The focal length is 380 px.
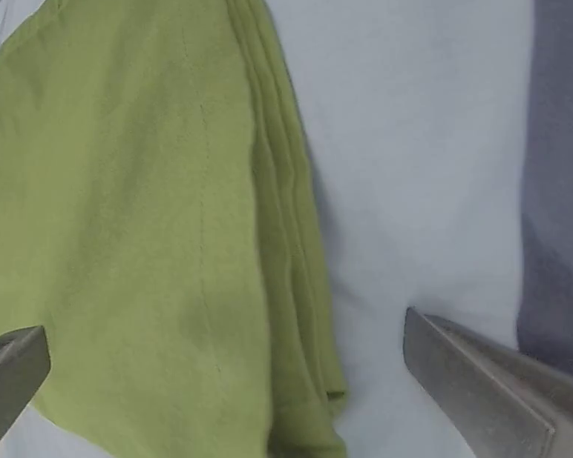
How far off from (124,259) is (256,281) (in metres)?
0.063

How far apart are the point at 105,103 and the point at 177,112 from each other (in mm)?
45

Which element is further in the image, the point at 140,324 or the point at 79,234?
the point at 79,234

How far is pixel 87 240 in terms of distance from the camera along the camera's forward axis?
5.61 inches

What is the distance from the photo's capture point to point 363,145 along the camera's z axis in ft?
0.308

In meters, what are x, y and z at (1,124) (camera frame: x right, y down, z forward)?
(-0.234, -0.078, 0.254)

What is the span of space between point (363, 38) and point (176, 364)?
10.1 centimetres

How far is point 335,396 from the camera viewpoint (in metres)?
0.099

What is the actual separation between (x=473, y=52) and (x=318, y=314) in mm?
71

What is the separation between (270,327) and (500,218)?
55 millimetres

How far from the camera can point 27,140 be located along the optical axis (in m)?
0.227

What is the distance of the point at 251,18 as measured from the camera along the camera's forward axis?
0.113 meters

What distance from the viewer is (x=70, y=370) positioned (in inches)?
5.66

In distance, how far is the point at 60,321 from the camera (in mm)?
151

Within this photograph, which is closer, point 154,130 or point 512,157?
point 512,157

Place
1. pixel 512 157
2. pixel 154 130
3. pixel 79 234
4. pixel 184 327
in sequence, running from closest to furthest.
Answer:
pixel 512 157
pixel 184 327
pixel 154 130
pixel 79 234

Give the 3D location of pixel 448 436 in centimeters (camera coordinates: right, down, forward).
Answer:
(3.6, 4.6, 8.1)

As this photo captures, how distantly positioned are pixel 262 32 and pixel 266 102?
0.084 feet

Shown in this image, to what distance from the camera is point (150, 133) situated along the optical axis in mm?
125

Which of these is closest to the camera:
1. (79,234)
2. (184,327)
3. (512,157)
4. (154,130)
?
(512,157)

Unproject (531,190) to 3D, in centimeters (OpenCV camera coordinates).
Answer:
(4.6, -0.5, 6.8)

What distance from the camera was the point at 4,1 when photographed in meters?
0.491

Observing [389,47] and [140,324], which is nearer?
[389,47]
